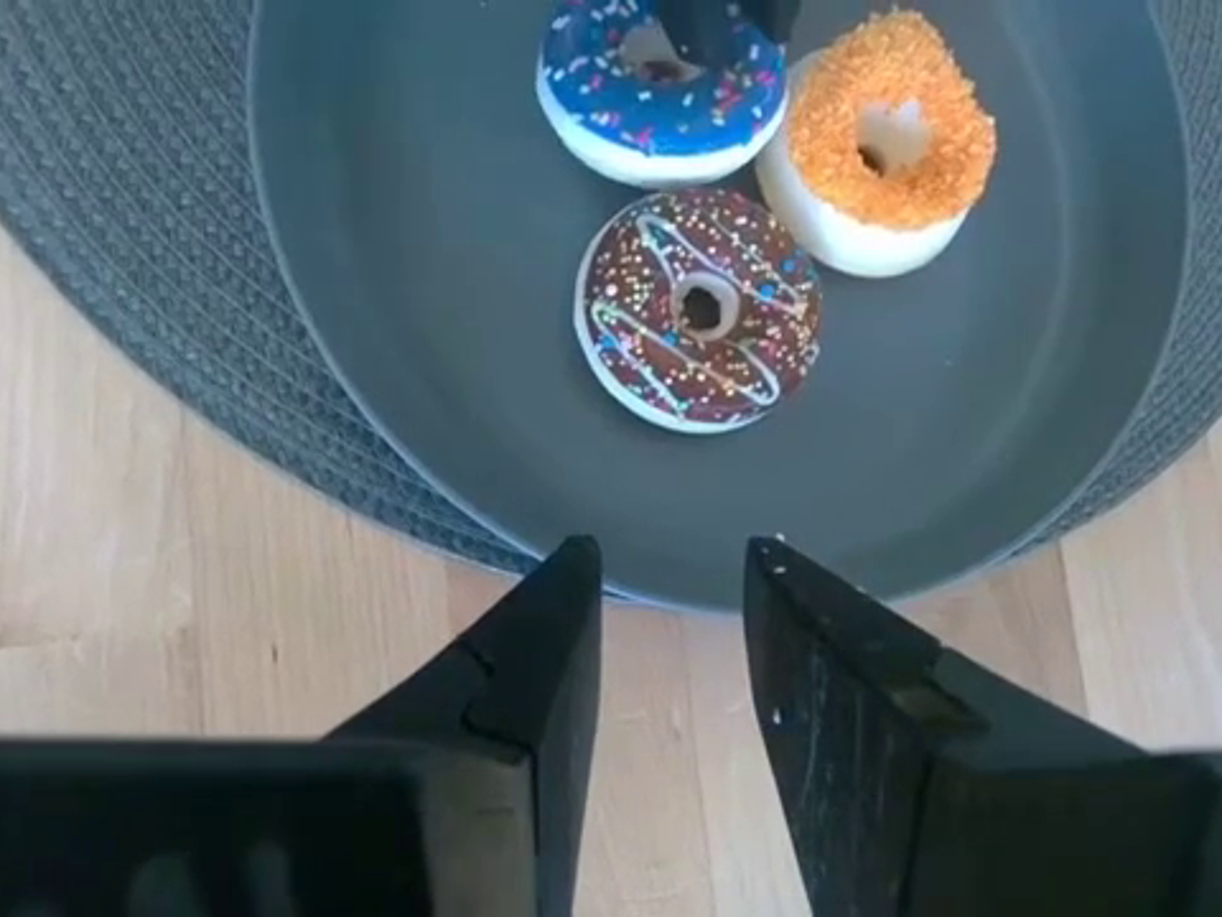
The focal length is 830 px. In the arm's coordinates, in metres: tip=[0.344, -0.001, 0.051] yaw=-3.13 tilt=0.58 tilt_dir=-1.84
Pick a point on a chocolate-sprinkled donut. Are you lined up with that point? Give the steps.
Chocolate-sprinkled donut: pixel (696, 281)
Going straight down, the gripper lands at: (618, 604)
Error right in the picture: about 0.017 m
Error up in the picture: about 0.063 m
Picture right, in the arm's axes = (cos(yaw), sin(yaw)) = (cos(-3.13), sin(-3.13)) = (-1.000, -0.012)
Picture up, in the arm's axes = (-sin(yaw), cos(yaw)) = (0.012, -1.000)
Move = error right * picture right + error up * picture up = 0.017 * (-1.000, -0.012) + 0.063 * (0.012, -1.000) = (-0.016, -0.063) m
Goal = tip + move = (0.344, -0.001) + (-0.016, -0.063) = (0.328, -0.064) m
Distance to move = sqrt((-0.016)^2 + (-0.063)^2) = 0.065 m
Lined up (within 0.02 m)? 0.065 >= 0.02, so no
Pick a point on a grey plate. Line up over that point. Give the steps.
Grey plate: pixel (945, 431)
Going straight down, the gripper lands at: (618, 604)
Error right in the picture: about 0.077 m
Error up in the picture: about 0.038 m
Picture right, in the arm's axes = (cos(yaw), sin(yaw)) = (cos(-3.13), sin(-3.13)) = (-1.000, -0.012)
Picture up, in the arm's axes = (-sin(yaw), cos(yaw)) = (0.012, -1.000)
Move = error right * picture right + error up * picture up = 0.077 * (-1.000, -0.012) + 0.038 * (0.012, -1.000) = (-0.077, -0.039) m
Goal = tip + move = (0.344, -0.001) + (-0.077, -0.039) = (0.267, -0.040) m
Distance to move = sqrt((-0.077)^2 + (-0.039)^2) = 0.086 m
Lined up already (within 0.02 m)? 0.086 >= 0.02, so no
